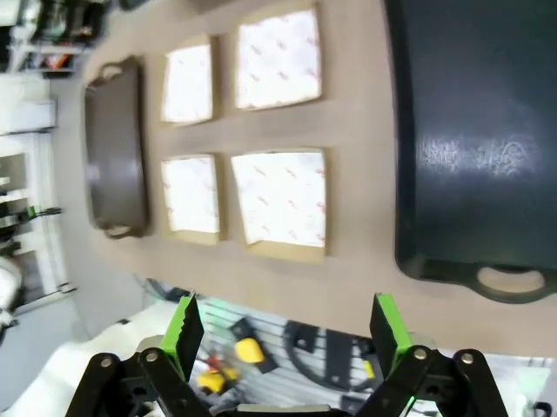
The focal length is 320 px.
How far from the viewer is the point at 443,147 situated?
0.31 meters

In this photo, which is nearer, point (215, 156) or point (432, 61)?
point (432, 61)

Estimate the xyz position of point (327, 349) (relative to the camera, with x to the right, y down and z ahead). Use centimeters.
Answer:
(10.0, 27.9, 61.0)

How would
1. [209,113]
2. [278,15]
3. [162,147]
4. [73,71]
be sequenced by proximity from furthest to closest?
[73,71] → [162,147] → [209,113] → [278,15]

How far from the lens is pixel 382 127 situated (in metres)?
0.35

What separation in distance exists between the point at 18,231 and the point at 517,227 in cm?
416.0

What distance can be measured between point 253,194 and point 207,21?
0.31m

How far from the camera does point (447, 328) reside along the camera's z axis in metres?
0.35

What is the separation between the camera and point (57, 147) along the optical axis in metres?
2.95

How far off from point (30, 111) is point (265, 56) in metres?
3.94

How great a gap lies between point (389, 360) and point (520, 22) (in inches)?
14.50

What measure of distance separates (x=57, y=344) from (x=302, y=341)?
13.322ft

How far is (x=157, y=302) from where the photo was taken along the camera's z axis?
0.82 m

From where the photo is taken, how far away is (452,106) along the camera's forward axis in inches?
11.53

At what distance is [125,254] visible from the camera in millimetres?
711

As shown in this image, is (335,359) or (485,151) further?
(335,359)

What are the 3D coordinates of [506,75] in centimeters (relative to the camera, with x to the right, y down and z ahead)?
(24.3, -15.0, 25.1)

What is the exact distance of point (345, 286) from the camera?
1.361 ft

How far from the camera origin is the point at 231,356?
770mm

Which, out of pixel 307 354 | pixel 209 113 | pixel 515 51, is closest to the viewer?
pixel 515 51

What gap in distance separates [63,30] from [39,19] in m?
0.28

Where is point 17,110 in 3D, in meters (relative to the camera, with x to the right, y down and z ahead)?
(-3.088, -1.237, 2.643)

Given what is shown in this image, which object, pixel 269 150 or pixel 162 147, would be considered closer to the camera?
pixel 269 150
